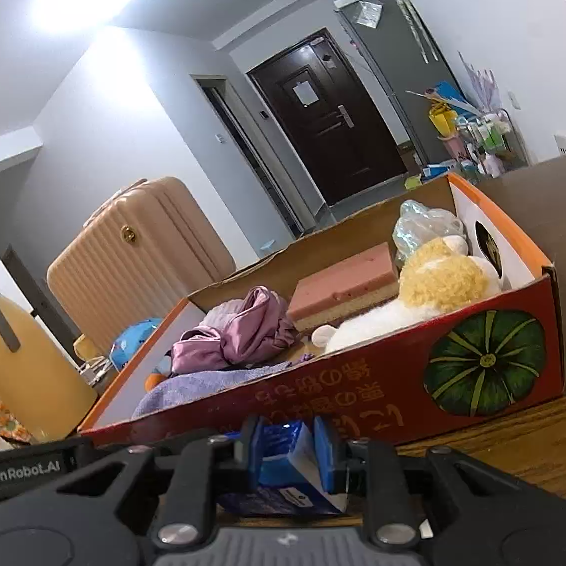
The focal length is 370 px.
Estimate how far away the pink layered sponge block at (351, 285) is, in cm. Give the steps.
Physical size ≈ 10.0 cm
Endpoints: (288, 315), (394, 266)
Size in pixels = √((394 - 288)² + (315 - 266)²) = 117 px
Depth = focal length · physical size / size in pixels = 370 · 10.0 / 117 = 31.6 cm
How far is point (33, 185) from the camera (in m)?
2.895
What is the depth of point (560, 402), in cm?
14.6
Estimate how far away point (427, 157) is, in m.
2.470
